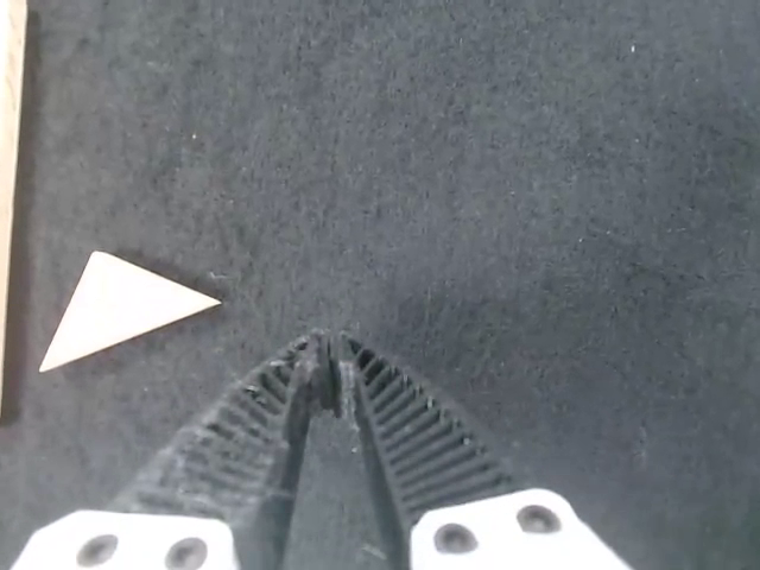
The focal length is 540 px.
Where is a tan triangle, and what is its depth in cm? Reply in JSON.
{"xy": [122, 302], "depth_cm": 14.7}
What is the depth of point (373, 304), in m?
0.16
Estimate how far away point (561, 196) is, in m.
0.17
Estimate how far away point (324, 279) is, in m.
0.16
